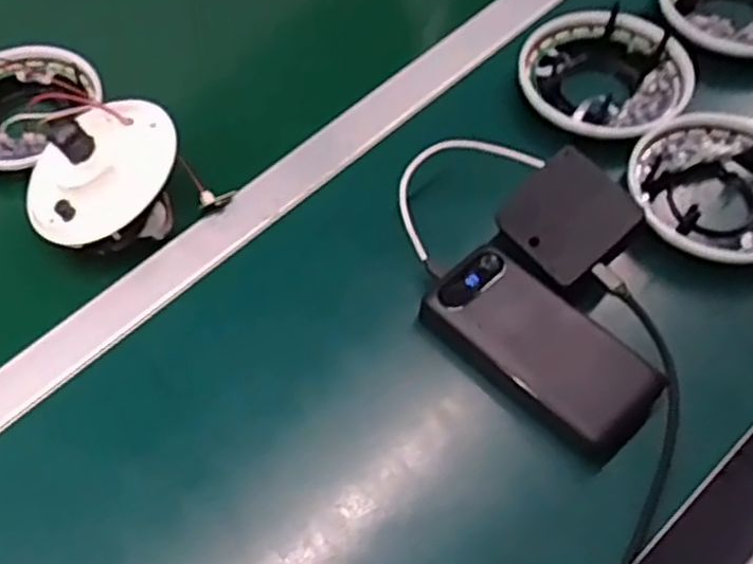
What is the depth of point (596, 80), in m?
0.61
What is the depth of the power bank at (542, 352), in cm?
52.2
